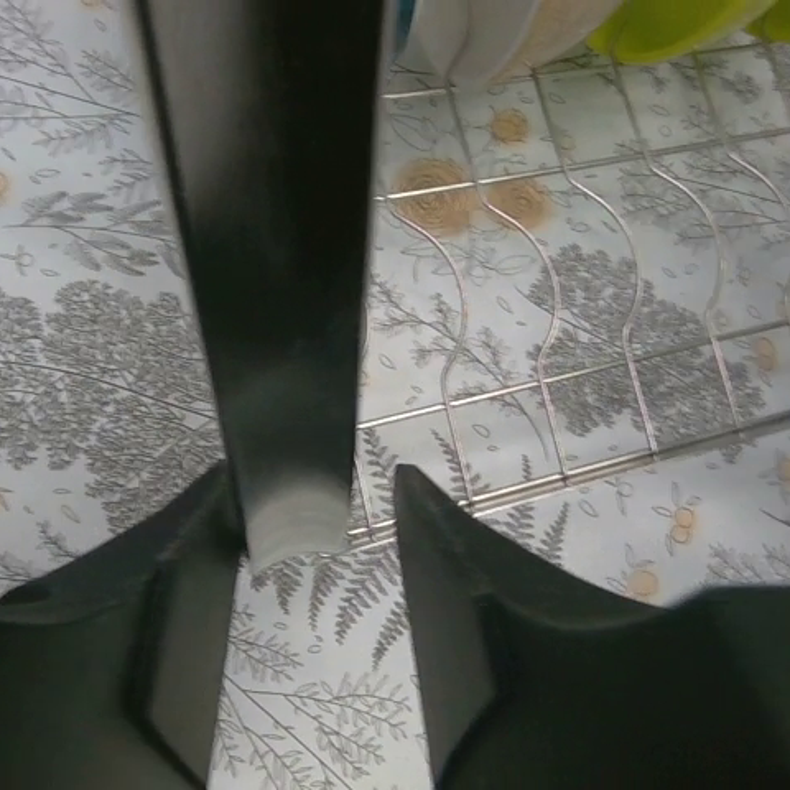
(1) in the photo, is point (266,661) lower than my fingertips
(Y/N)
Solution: Y.
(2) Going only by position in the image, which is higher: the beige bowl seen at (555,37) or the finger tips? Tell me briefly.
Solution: The beige bowl seen at (555,37) is higher in the image.
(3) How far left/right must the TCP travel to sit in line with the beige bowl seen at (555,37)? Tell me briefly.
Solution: 7.7 cm right, approximately.
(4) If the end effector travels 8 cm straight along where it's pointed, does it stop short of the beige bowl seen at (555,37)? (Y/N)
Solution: Y
